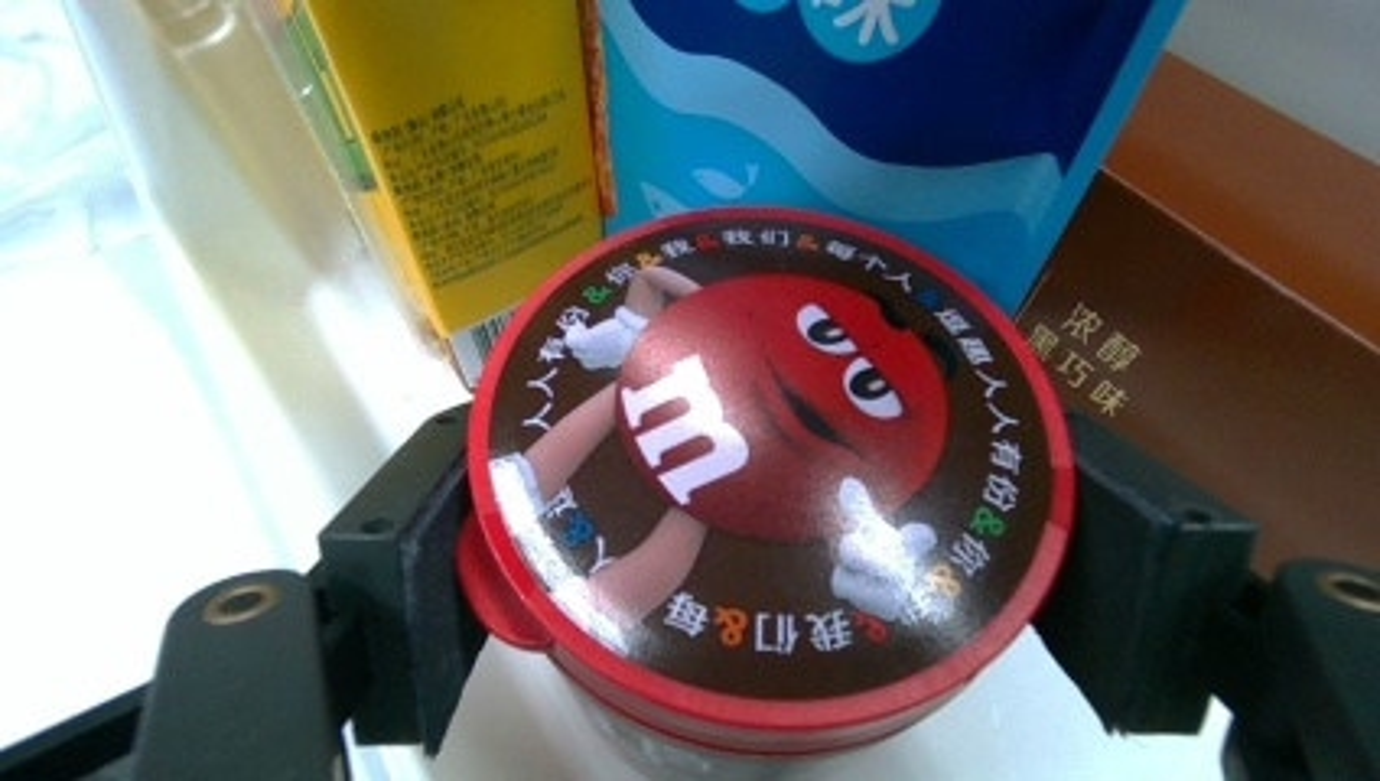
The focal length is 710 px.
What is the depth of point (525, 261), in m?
0.15
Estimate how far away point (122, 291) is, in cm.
18.4
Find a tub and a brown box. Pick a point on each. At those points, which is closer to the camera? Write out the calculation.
Tub: at (766, 457), depth ≈ 6.5 cm
Brown box: at (1205, 375), depth ≈ 13.2 cm
Depths: 6.5 < 13.2
Closer to the camera: tub
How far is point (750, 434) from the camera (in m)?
0.07
